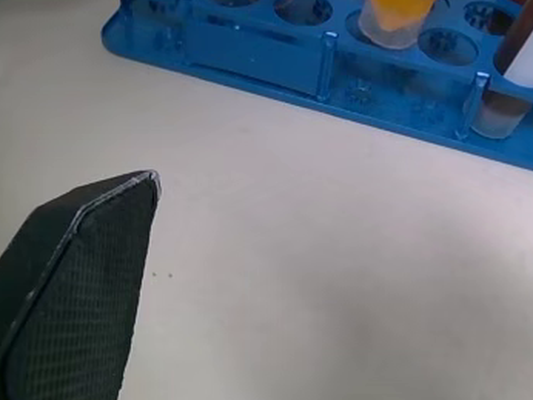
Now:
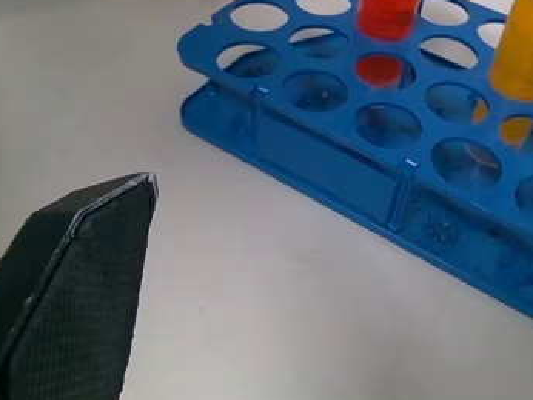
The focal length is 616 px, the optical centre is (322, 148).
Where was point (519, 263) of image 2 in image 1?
[428, 107]
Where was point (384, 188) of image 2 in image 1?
[310, 63]
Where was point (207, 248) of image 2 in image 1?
[164, 145]
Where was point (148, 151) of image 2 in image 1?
[83, 77]
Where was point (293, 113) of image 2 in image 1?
[218, 11]
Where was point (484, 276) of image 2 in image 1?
[403, 121]
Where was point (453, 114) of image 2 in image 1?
out of view
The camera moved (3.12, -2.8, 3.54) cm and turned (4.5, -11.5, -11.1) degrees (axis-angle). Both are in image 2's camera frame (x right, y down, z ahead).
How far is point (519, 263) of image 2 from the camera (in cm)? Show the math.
In image 1: (428, 107)
Lens distortion: small
Without the rotation = (428, 107) rotated by (-4.5, 11.5, 11.1) degrees = (562, 189)
Shift in y = 189 - 263 = -74 px
Pixels from centre = 189 - 148 = 41 px
Depth = (focal length · move down - pixels from centre · move ahead) / shift = (616 · (-2.8) - 41 · 3.54) / (-74) = (-1724.8 - 145.14) / (-74) = -1869.94 / (-74) = 25.3 cm
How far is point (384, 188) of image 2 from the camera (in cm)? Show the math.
In image 1: (310, 63)
Lens distortion: small
Without the rotation = (310, 63) rotated by (-4.5, 11.5, 11.1) degrees = (446, 122)
Shift in y = 122 - 188 = -66 px
Pixels from centre = 122 - 148 = -26 px
Depth = (focal length · move down - pixels from centre · move ahead) / shift = (616 · (-2.8) - (-26) · 3.54) / (-66) = (-1724.8 - (-92.04)) / (-66) = -1632.76 / (-66) = 24.7 cm
